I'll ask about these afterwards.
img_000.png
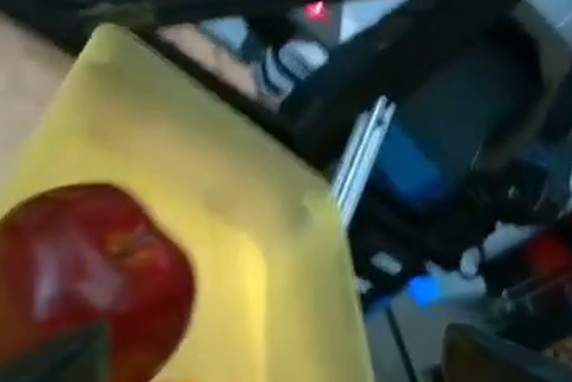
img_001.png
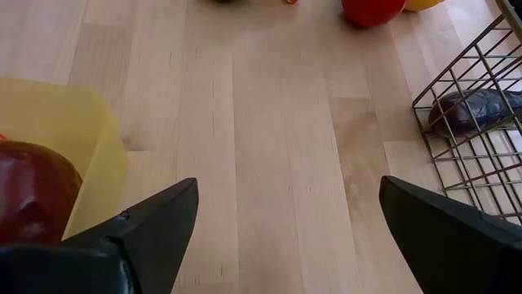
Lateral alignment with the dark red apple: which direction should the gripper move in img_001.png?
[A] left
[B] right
A

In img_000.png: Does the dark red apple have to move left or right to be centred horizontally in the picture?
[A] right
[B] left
A

